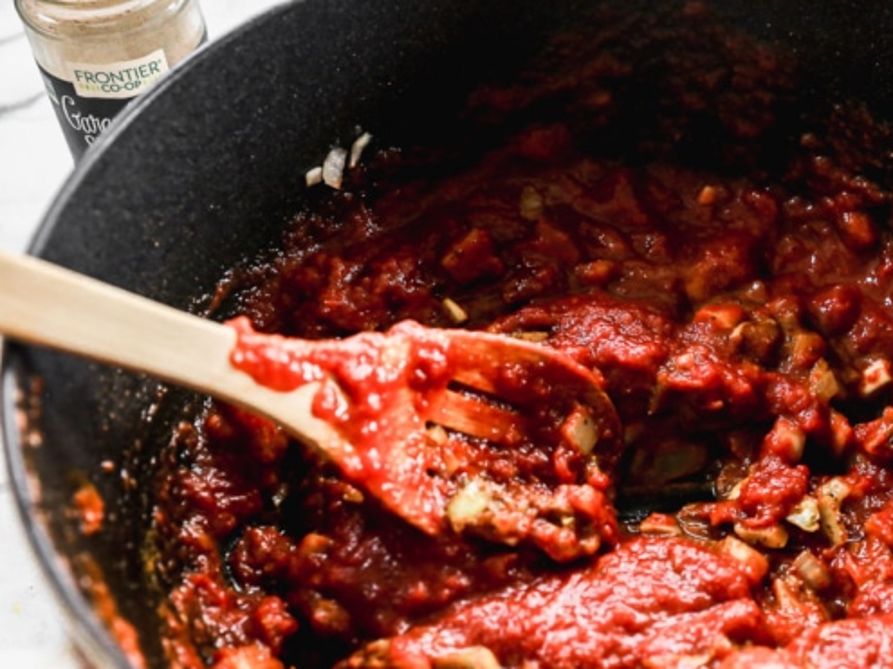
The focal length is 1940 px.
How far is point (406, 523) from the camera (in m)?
0.450
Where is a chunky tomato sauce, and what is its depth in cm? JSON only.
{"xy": [731, 507], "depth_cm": 48.3}
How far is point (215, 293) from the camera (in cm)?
46.3
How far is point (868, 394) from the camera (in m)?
0.500
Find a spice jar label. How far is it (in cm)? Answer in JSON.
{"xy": [87, 105], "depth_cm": 51.3}
